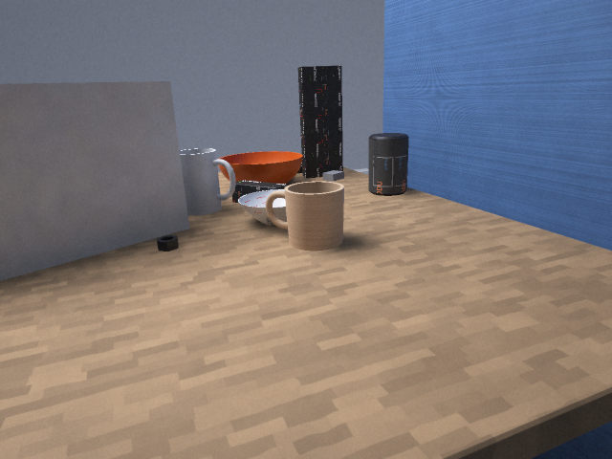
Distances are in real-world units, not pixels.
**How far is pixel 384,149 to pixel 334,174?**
7.6 inches

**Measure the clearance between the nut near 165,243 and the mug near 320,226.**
4.9 inches

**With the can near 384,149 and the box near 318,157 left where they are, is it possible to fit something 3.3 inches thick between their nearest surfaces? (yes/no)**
Yes

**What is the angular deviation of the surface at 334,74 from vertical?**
0°

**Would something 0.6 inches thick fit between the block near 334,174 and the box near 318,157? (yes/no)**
No

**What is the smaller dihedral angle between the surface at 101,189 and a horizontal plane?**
90°

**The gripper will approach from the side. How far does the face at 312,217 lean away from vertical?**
2°

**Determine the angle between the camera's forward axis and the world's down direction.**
72°

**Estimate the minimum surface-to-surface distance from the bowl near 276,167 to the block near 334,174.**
2.4 inches

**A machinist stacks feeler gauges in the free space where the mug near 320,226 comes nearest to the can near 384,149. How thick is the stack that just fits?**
9.1 inches

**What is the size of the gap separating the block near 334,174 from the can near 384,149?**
4.7 inches

